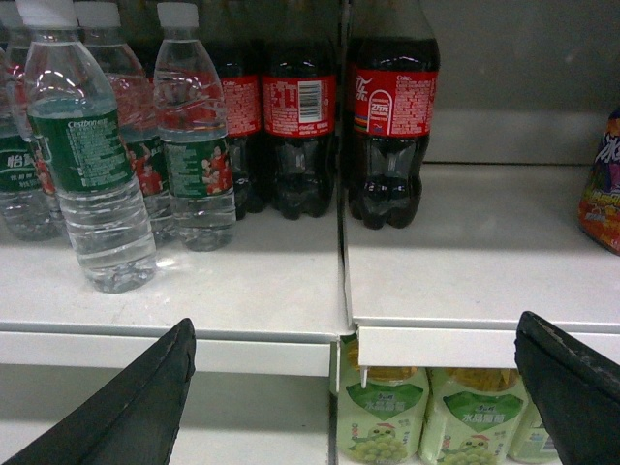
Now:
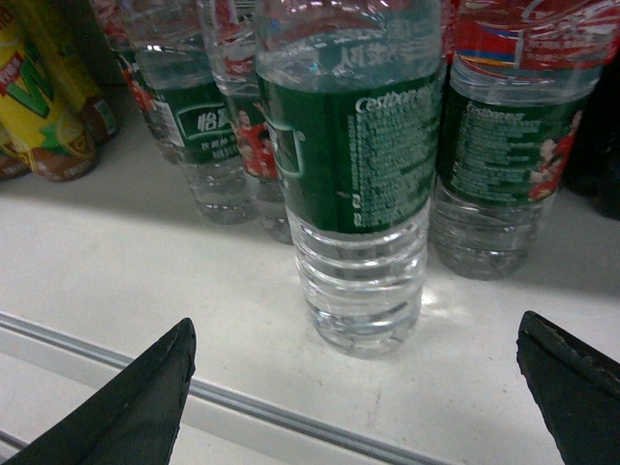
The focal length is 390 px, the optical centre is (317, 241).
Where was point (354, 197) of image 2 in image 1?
[78, 169]
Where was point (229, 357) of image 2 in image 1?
[21, 306]
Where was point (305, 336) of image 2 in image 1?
[82, 289]
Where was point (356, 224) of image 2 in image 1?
[84, 185]
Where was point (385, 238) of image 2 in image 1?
[104, 195]
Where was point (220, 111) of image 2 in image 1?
[25, 155]
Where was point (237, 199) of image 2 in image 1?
[41, 216]
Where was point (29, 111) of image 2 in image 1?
out of view
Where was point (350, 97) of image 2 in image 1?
[64, 120]
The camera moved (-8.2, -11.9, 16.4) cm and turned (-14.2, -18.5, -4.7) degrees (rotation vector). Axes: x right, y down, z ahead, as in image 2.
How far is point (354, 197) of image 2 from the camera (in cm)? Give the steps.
In image 1: (78, 169)
Lens distortion: small
With the camera's turn undone = (78, 169) rotated by (14.2, 18.5, 4.7) degrees = (225, 64)
Disparity in y = 64 - 197 = -133 px
Pixels from centre = 64 - 241 = -177 px
Depth = (focal length * move down - pixels from centre * move ahead) / disparity = (390 * (-11.9) - (-177) * 16.4) / (-133) = (-4641 - (-2902.8)) / (-133) = -1738.2 / (-133) = 13.1 cm
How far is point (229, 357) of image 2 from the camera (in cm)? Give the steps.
In image 1: (21, 306)
Lens distortion: small
With the camera's turn undone = (21, 306) rotated by (14.2, 18.5, 4.7) degrees = (186, 190)
Disparity in y = 190 - 357 = -167 px
Pixels from centre = 190 - 241 = -51 px
Depth = (focal length * move down - pixels from centre * move ahead) / disparity = (390 * (-11.9) - (-51) * 16.4) / (-167) = (-4641 - (-836.4)) / (-167) = -3804.6 / (-167) = 22.8 cm
